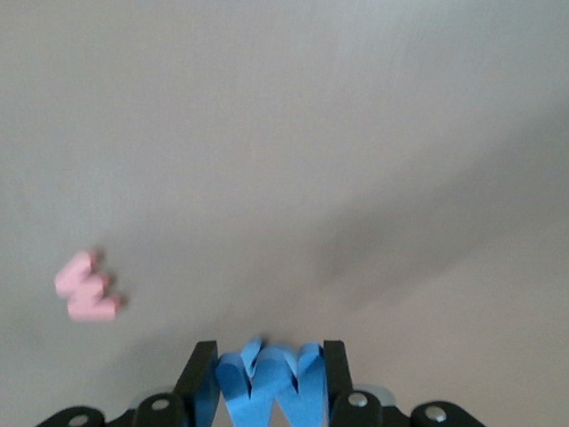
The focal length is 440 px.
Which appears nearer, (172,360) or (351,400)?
(351,400)

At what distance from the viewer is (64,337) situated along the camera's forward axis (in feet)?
0.811

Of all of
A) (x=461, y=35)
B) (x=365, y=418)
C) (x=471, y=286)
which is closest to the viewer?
(x=365, y=418)

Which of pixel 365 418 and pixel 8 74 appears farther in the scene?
pixel 8 74

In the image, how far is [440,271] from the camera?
230 millimetres

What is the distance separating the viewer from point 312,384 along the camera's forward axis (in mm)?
148

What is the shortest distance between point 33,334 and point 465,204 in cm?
24.4

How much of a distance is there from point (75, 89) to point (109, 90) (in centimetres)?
1.7

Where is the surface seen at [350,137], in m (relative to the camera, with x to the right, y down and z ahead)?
(0.033, -0.038, 0.219)

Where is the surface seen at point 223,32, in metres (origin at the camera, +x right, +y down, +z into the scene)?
(-0.030, -0.088, 0.212)

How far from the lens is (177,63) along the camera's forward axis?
0.216 m

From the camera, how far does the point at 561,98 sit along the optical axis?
0.689 feet

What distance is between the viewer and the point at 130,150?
225 millimetres

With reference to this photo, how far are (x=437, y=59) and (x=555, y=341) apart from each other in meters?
0.165

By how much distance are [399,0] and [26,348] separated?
0.884ft

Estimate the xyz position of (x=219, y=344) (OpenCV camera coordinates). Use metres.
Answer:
(-0.035, 0.072, 0.244)

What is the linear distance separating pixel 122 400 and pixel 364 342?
14.0 cm

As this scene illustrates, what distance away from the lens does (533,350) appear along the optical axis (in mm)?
237

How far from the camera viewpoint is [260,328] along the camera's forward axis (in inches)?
9.49

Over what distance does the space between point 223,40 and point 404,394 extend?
21.2 centimetres

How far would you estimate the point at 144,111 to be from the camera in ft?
0.725

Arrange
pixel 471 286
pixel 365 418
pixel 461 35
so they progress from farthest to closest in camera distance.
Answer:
pixel 471 286
pixel 461 35
pixel 365 418

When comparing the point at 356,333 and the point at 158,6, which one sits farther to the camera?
the point at 356,333
